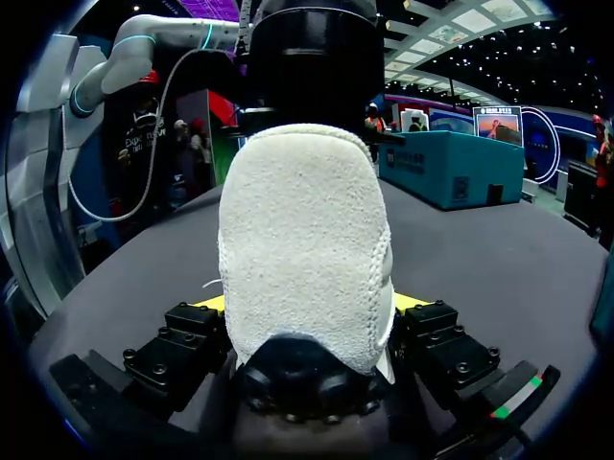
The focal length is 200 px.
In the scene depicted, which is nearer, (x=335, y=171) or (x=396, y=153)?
(x=335, y=171)

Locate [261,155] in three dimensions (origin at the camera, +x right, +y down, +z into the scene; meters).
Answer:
(-0.017, -0.021, 0.064)

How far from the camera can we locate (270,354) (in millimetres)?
51

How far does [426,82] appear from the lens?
15.611 feet

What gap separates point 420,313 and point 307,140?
0.263 ft

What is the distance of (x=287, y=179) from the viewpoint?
2.48 inches

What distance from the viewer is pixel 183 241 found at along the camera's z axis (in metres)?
0.29

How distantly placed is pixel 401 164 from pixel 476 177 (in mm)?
208

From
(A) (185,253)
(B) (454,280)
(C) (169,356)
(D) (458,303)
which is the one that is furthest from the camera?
(A) (185,253)

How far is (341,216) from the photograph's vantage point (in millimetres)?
63

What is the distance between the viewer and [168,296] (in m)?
0.16

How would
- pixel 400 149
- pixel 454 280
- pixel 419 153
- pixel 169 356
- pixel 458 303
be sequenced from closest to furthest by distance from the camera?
pixel 169 356, pixel 458 303, pixel 454 280, pixel 419 153, pixel 400 149

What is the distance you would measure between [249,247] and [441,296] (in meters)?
0.16

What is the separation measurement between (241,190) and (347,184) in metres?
0.04

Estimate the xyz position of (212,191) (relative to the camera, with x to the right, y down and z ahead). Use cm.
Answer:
(-36.4, -10.7, 68.4)

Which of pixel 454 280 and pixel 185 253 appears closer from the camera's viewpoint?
pixel 454 280

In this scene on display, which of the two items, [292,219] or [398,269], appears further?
[398,269]

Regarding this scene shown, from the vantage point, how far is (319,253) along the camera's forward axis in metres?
0.06

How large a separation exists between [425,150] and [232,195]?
397mm

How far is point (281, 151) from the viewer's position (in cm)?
6.4

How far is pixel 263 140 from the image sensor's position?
6.5cm

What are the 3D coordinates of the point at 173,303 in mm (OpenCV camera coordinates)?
(-133, 80, 151)
